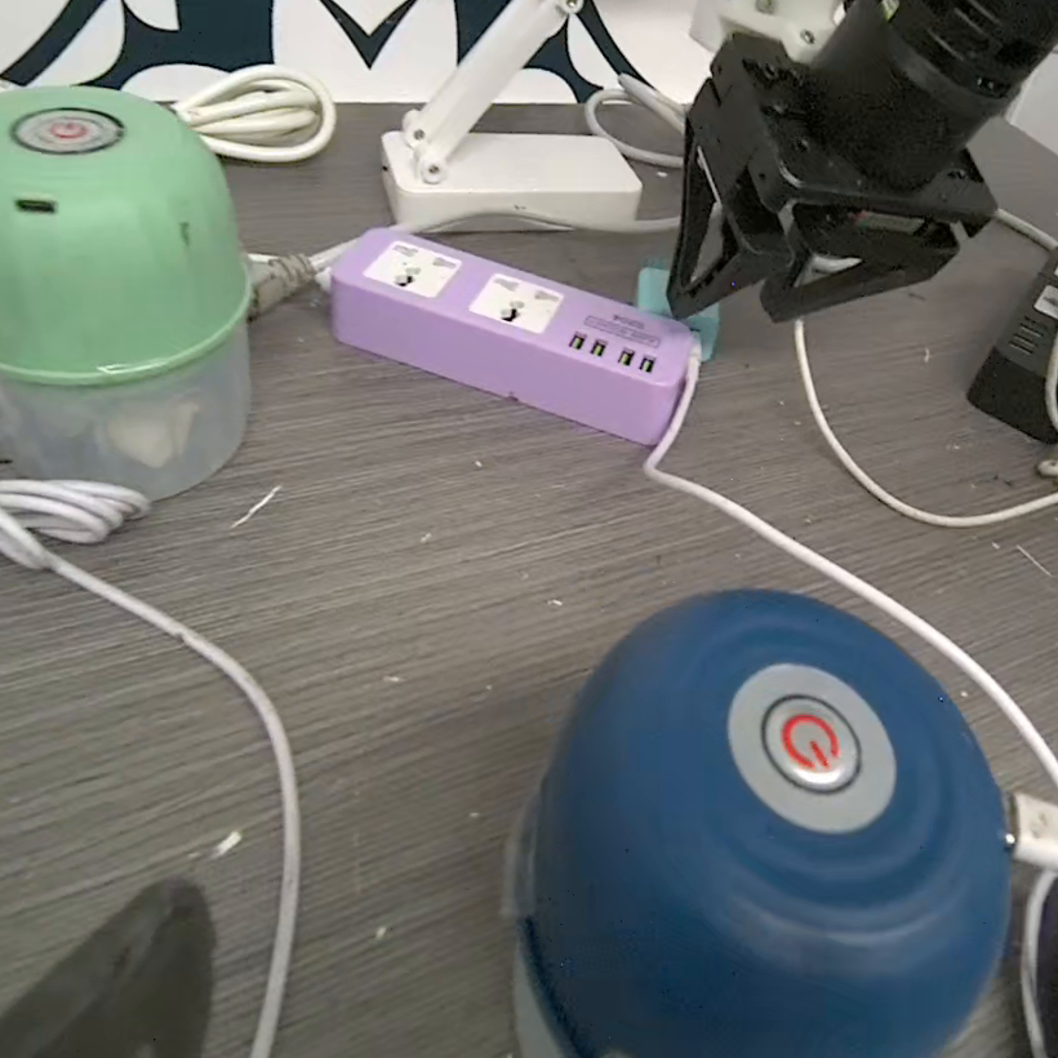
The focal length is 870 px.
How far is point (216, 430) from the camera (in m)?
0.305
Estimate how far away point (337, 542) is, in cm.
30.8
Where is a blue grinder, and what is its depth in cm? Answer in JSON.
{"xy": [763, 840], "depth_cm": 13.9}
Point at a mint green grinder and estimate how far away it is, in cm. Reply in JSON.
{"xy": [75, 205], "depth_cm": 23.8}
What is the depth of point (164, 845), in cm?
22.5
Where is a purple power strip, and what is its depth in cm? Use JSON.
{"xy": [565, 351], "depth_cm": 36.3}
